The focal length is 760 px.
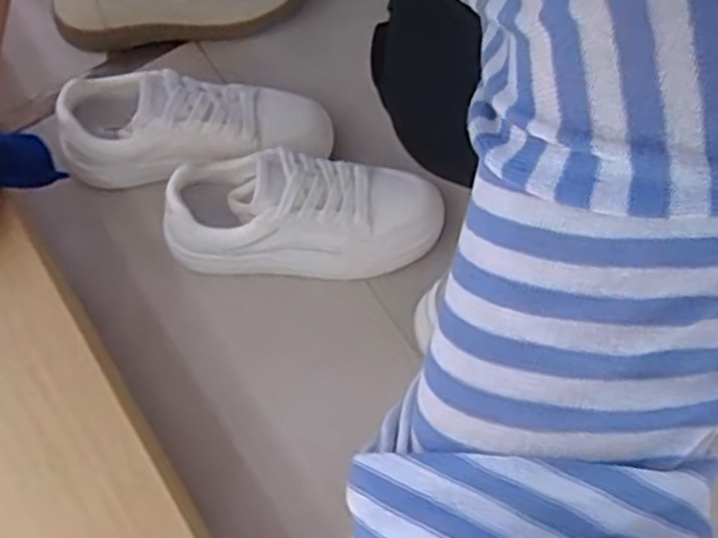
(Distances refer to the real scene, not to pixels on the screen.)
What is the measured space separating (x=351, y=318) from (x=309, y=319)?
0.035 m

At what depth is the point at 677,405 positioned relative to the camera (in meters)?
0.191

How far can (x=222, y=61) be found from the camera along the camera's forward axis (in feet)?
2.474

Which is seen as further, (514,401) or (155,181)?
(155,181)

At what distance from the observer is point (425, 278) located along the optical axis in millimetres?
652

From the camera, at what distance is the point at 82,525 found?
1.636 feet

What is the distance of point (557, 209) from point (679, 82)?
0.040 metres

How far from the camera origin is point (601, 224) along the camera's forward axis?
0.604 ft

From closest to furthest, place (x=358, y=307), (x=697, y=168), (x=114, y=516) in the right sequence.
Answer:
(x=697, y=168) → (x=114, y=516) → (x=358, y=307)

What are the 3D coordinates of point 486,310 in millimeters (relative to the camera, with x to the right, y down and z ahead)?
(34, 11, 205)

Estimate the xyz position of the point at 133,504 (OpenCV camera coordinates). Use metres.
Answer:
(-0.147, 0.154, 0.503)

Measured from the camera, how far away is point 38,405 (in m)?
0.523

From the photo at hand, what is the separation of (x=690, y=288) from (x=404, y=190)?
0.450 meters

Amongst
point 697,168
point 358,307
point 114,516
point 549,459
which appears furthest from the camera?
point 358,307

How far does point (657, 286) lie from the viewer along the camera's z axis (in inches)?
7.20

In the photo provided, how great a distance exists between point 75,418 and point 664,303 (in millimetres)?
438

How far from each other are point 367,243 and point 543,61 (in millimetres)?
444

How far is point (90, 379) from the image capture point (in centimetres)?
53.0

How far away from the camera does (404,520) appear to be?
0.203 meters

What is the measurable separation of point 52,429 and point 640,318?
44.2cm

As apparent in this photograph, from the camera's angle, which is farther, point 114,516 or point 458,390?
point 114,516

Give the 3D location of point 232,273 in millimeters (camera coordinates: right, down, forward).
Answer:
(-108, 4, 661)

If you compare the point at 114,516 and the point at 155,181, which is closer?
the point at 114,516
